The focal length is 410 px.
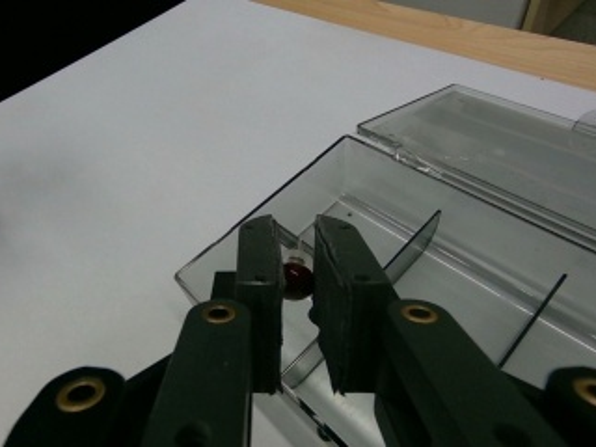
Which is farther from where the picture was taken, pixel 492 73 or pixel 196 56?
pixel 196 56

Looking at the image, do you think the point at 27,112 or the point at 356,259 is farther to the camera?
the point at 27,112

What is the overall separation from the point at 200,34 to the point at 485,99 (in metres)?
0.297

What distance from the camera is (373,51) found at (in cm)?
36.2

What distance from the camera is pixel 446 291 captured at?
0.208m

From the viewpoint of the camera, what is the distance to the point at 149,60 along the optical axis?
0.405 m

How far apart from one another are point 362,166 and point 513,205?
0.254 feet

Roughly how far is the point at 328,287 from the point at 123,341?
162mm

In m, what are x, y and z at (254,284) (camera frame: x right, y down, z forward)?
(-0.009, 0.012, 0.077)

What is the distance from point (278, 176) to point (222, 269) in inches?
3.93

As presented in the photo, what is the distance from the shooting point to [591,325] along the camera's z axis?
18.8 cm

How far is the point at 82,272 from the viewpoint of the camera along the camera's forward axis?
240 millimetres

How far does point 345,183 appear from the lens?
249mm

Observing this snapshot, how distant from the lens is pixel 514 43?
0.377m

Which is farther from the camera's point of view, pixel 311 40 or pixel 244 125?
pixel 311 40

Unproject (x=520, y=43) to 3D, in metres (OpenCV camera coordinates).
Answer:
(0.195, -0.158, 0.376)

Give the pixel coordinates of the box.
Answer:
(237, 244)

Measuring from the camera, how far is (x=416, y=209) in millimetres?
223
